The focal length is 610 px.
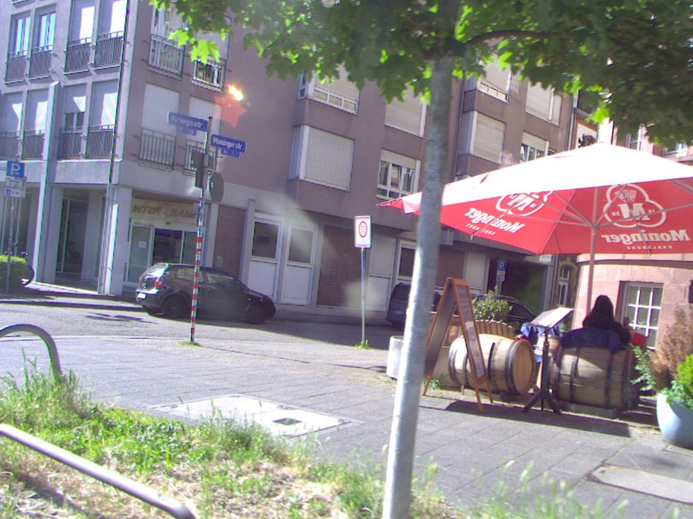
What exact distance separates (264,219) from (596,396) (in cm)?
1759

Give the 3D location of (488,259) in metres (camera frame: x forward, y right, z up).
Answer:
(29.41, 6.98, 0.00)

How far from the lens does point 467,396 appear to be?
713cm

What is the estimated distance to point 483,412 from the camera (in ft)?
19.9

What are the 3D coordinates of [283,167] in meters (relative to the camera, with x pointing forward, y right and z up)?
(22.95, -2.20, 3.18)

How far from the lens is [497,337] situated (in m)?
7.14

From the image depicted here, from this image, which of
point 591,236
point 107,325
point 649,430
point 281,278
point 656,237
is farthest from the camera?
point 281,278

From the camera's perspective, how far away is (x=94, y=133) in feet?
69.2

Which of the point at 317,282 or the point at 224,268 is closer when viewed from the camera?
the point at 224,268

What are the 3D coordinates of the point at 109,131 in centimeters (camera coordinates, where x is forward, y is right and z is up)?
(2064, -727, 380)

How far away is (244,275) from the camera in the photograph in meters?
22.2

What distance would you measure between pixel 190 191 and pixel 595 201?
15162mm

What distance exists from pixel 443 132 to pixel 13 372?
21.1 ft

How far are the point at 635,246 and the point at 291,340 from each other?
28.2 feet

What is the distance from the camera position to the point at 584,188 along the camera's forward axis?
5.77m

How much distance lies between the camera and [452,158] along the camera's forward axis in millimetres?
2686

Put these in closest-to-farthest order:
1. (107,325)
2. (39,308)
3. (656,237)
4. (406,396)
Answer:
(406,396), (656,237), (107,325), (39,308)

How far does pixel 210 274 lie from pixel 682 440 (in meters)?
15.8

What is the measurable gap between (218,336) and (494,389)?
8.49 meters

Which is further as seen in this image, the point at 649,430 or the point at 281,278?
the point at 281,278

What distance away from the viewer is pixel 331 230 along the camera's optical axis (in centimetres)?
2429

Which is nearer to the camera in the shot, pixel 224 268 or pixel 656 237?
pixel 656 237

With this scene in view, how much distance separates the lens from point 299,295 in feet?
77.7
